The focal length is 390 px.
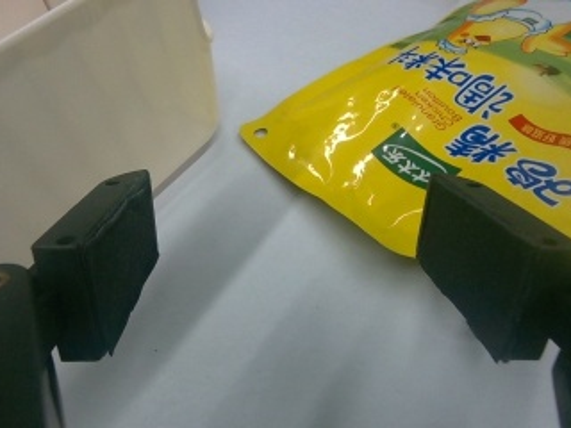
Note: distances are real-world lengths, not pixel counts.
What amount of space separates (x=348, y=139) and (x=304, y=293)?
0.243 feet

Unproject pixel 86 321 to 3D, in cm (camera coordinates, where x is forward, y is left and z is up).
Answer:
(7.4, 3.9, -2.1)

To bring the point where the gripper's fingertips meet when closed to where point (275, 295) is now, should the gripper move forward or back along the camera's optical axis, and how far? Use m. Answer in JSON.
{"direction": "forward", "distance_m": 0.038}

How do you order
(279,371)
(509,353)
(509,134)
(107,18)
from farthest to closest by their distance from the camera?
(509,134)
(279,371)
(107,18)
(509,353)

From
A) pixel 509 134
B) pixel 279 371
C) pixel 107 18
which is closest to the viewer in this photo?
pixel 107 18

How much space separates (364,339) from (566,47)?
16.8 centimetres

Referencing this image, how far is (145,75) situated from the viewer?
13.1cm

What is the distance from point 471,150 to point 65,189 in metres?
0.160

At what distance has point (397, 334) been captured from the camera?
0.136 m

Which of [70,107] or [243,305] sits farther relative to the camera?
[243,305]

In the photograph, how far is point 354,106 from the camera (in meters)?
0.188

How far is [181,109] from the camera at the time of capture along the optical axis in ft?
0.507

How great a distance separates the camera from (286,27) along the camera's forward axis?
26.0cm

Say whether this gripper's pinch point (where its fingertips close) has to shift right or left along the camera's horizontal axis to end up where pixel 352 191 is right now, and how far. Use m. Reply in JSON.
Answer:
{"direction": "right", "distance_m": 0.029}

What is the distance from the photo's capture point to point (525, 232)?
0.077m

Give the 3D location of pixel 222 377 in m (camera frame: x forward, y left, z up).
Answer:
(0.129, 0.021, -0.055)

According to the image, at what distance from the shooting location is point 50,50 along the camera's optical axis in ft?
0.326

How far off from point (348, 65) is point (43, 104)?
0.523 feet

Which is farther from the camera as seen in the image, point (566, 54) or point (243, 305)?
point (566, 54)

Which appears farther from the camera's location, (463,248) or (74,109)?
(74,109)

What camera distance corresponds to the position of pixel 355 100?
0.190m

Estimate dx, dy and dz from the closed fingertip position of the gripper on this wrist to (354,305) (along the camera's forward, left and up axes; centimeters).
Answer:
(3.5, -2.6, -3.8)

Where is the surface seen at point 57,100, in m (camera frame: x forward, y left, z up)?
(0.109, 0.066, 0.033)

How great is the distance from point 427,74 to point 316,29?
98mm

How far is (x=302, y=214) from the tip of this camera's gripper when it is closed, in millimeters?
61

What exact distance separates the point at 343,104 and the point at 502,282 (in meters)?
0.130

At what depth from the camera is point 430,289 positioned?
145 millimetres
